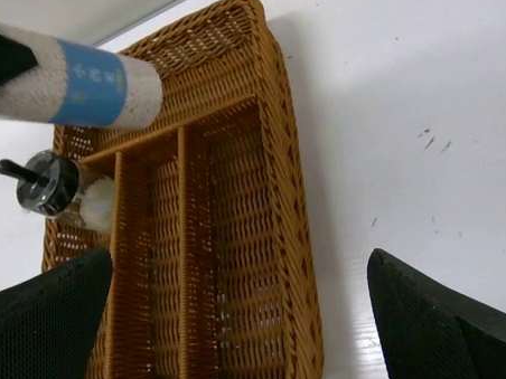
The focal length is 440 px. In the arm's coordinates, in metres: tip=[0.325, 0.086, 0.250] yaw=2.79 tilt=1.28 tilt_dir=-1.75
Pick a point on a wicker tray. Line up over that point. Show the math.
Wicker tray: pixel (208, 341)
Going straight down, the gripper lands at: (403, 319)
Error right in the image ~ -0.160 m
Error up in the image ~ -0.014 m
Image right, in the arm's axes = (cos(yaw), sin(yaw)) = (cos(2.79), sin(2.79)) = (-0.939, 0.344)
Image up, in the arm's axes = (-sin(yaw), cos(yaw)) = (-0.344, -0.939)
Move = error right * image right + error up * image up = -0.160 * (-0.939, 0.344) + (-0.014) * (-0.344, -0.939) = (0.155, -0.042) m
Goal = tip + move = (0.325, 0.086) + (0.155, -0.042) = (0.480, 0.044) m
Distance to move = sqrt(0.155**2 + (-0.042)**2) = 0.161 m
Lined up to begin with (within 0.02 m)? 0.161 >= 0.02, so no
